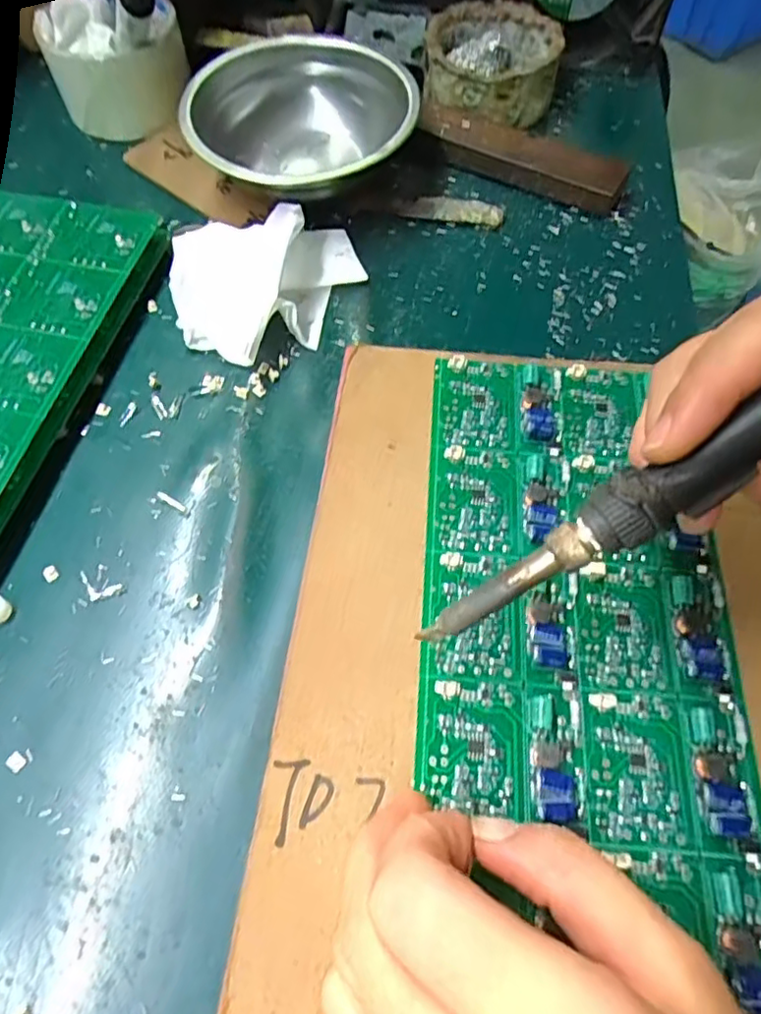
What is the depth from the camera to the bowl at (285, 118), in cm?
34.8
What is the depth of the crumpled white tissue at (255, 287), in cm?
30.9
